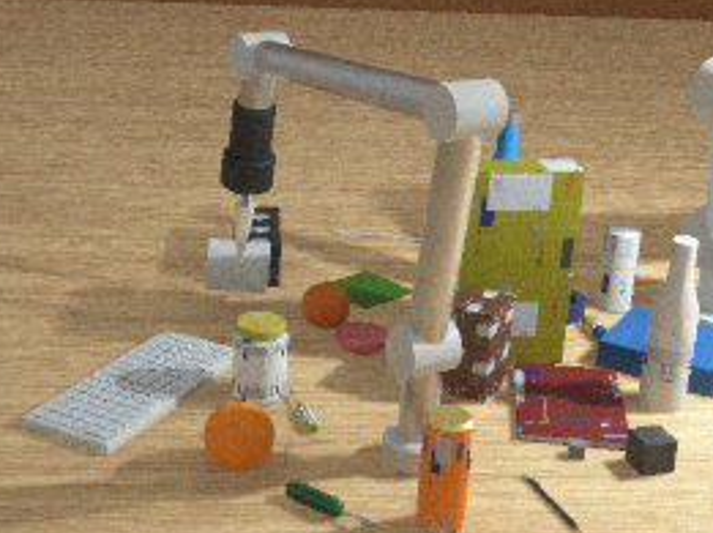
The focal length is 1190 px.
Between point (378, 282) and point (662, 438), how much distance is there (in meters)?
0.63

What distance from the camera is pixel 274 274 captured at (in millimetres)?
1879

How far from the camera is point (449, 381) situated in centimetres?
157.5

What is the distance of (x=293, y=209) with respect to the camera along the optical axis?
2246mm

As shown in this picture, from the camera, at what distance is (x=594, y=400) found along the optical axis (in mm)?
1566

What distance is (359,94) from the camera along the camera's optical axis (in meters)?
1.36

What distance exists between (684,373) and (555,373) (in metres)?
0.17

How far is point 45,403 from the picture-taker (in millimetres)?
1474

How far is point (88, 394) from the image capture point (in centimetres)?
149.3

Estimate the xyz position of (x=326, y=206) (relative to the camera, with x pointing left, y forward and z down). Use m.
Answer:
(0.057, 2.271, -0.115)

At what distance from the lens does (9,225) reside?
2.08 meters

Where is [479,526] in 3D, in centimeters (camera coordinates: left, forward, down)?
(-13.3, 130.2, 28.1)

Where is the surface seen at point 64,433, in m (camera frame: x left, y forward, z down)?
(0.346, 1.415, 0.197)

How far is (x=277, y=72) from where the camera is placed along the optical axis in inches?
59.85
